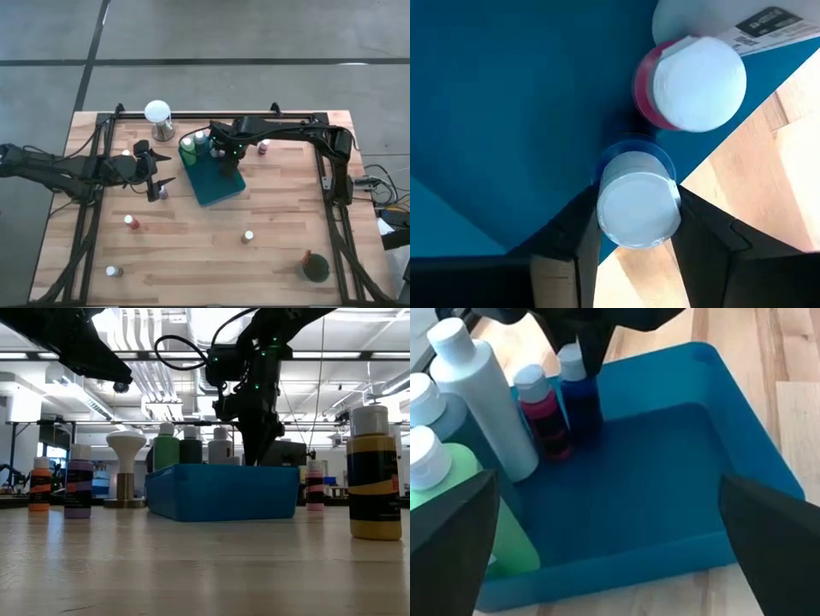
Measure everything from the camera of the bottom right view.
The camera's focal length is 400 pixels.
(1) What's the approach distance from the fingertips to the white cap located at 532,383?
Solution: 211 mm.
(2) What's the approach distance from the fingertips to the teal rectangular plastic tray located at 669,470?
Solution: 219 mm.
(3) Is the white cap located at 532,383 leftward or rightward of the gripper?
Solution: Left.
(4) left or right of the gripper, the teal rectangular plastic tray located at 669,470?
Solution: Right.
